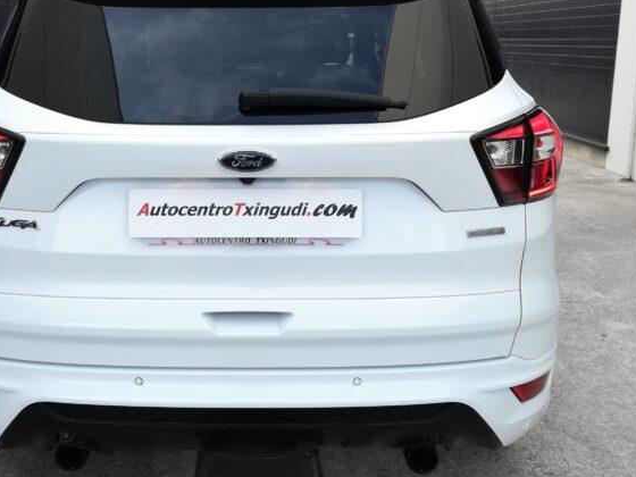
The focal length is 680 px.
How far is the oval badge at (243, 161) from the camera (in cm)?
151.2
